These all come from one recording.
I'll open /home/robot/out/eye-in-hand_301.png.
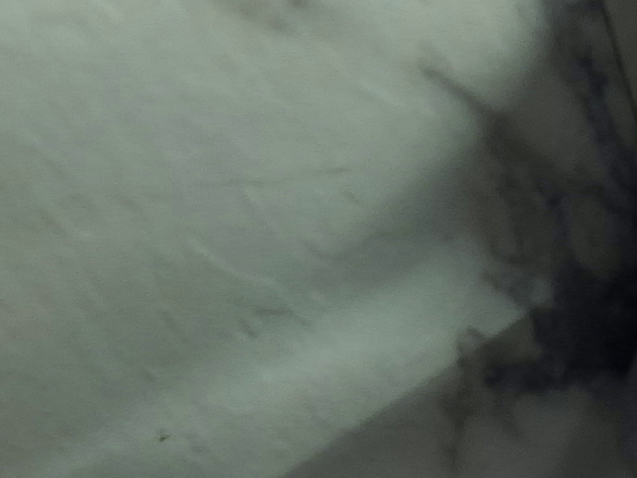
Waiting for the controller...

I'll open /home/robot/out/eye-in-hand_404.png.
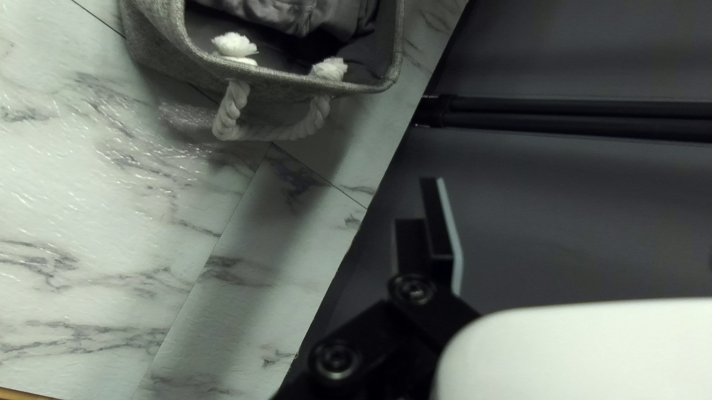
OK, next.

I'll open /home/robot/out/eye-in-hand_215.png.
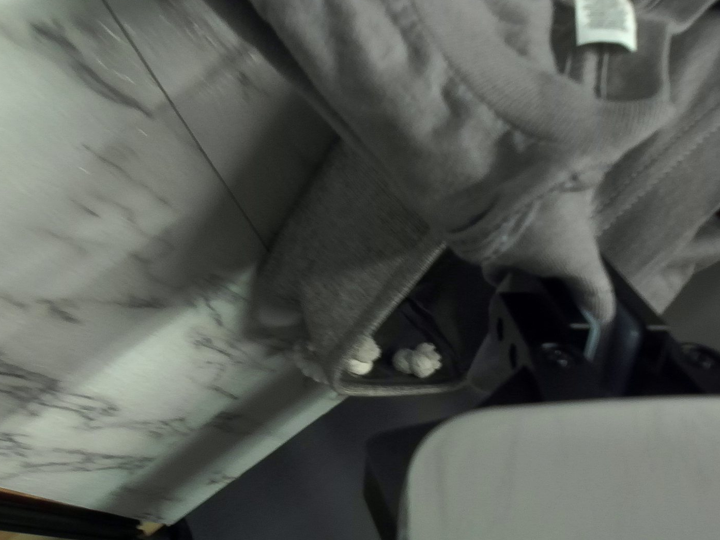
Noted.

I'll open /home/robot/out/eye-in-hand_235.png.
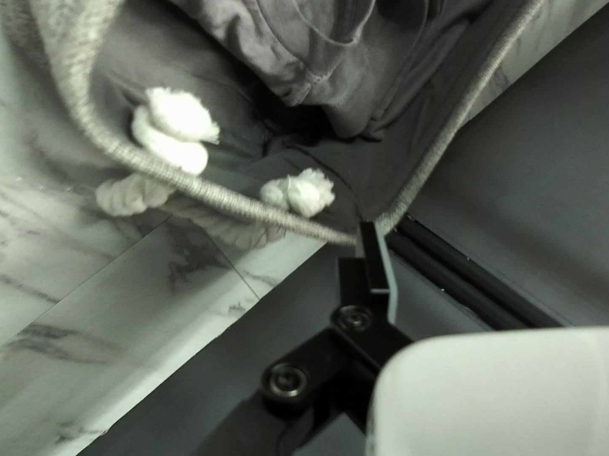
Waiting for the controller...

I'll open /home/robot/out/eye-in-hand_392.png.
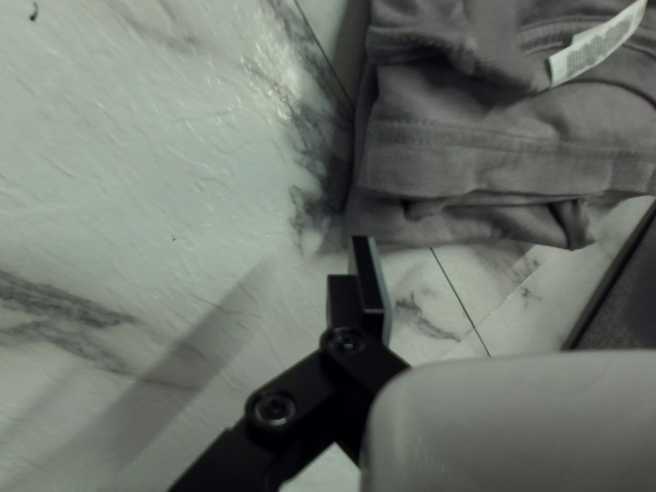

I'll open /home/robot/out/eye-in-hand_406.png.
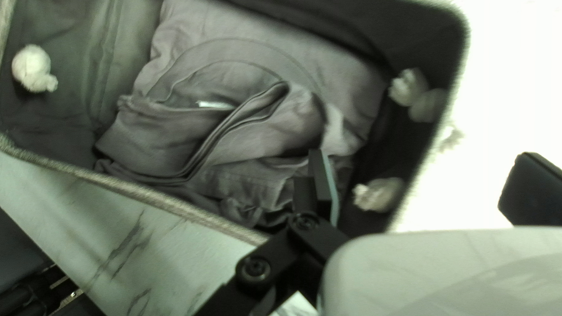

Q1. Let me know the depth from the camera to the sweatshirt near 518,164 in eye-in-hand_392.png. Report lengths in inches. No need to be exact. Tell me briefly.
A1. Around 8 inches.

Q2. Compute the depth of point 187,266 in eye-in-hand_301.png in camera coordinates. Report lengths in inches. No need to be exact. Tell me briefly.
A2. Estimated at 6 inches.

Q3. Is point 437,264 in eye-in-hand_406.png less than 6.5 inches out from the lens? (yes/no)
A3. Yes

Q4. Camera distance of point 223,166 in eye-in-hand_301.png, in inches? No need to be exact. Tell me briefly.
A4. Looks like 6 inches.

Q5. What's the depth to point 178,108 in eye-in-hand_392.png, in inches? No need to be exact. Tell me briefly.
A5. Around 6 inches.

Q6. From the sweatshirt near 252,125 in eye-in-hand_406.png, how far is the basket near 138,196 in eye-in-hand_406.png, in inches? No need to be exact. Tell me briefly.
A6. Just about 4 inches.

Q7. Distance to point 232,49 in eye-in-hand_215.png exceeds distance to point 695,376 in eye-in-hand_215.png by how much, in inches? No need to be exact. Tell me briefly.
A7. About 7 inches.

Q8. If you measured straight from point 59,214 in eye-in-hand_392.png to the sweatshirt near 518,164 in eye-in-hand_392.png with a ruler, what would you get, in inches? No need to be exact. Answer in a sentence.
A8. It comes to 7 inches.

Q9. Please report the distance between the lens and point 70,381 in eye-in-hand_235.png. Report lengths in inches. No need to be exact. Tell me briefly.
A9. 14 inches.

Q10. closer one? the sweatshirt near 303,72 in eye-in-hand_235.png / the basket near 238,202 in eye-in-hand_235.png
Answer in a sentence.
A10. Pretty sure it's the basket.

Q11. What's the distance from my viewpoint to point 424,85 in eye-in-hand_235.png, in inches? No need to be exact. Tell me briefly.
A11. Looks like 11 inches.

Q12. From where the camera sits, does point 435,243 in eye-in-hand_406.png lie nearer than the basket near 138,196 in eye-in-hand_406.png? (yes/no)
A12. Yes

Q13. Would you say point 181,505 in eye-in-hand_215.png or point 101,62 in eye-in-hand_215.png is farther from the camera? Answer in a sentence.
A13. Point 181,505 in eye-in-hand_215.png is farther.

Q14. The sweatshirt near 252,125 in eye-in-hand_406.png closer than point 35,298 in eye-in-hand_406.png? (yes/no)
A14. Yes

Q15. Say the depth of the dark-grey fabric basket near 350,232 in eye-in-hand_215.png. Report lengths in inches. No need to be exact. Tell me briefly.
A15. 13 inches, roughly.

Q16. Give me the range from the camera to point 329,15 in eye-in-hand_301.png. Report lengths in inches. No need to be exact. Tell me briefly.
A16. Estimated at 6 inches.

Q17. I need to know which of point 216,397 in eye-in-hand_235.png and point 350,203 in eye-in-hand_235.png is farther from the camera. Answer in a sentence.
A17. It's point 216,397 in eye-in-hand_235.png.

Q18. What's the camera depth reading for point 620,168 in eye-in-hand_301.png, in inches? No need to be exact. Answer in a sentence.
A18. I'd say 7 inches.

